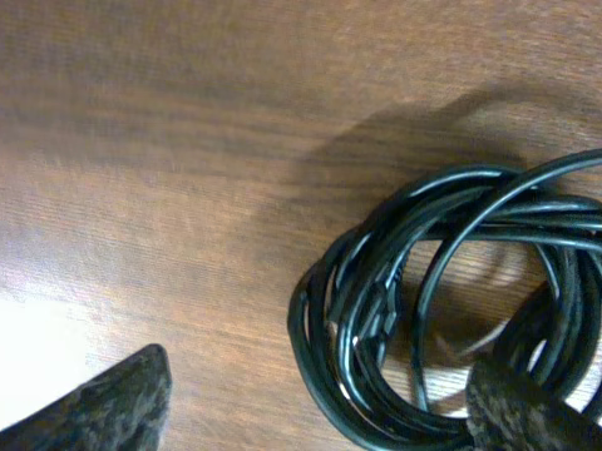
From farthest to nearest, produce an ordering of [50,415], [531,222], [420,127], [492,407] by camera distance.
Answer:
1. [420,127]
2. [531,222]
3. [492,407]
4. [50,415]

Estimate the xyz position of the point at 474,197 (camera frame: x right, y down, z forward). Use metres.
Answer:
(0.062, -0.010, 0.142)

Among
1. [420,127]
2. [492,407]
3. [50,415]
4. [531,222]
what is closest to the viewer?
[50,415]

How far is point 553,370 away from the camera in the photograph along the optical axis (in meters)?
0.147

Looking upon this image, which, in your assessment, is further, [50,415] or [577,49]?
[577,49]

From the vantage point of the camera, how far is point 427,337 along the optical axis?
171 mm

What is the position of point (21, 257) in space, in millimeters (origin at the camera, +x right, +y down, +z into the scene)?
(-118, 14, 180)

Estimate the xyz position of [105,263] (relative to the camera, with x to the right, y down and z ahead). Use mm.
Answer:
(-82, 16, 177)

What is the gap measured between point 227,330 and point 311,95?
104mm

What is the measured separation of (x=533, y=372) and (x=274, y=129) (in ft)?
0.451

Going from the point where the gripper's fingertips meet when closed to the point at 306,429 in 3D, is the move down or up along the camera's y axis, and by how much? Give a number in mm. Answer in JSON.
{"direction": "down", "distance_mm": 56}

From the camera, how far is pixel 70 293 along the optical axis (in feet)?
0.590

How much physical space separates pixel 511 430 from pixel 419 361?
3.44 inches

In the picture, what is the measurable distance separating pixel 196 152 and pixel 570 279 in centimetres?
15.4

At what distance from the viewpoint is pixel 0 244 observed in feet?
0.590

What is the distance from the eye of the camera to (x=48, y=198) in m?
0.176

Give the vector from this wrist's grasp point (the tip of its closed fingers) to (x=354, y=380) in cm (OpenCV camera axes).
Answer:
(1.4, 2.2, 5.1)

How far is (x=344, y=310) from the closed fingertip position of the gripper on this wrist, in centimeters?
4.9

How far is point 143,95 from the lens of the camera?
169mm

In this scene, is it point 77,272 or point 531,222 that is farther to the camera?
point 77,272

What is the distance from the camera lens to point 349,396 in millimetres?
147

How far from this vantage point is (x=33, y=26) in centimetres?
17.0

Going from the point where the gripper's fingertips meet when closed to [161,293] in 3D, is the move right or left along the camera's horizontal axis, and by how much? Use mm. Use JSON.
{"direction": "left", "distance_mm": 64}

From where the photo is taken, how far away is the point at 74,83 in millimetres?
171

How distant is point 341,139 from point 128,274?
106mm

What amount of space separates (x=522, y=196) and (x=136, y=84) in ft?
0.515

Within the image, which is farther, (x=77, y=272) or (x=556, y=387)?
(x=77, y=272)
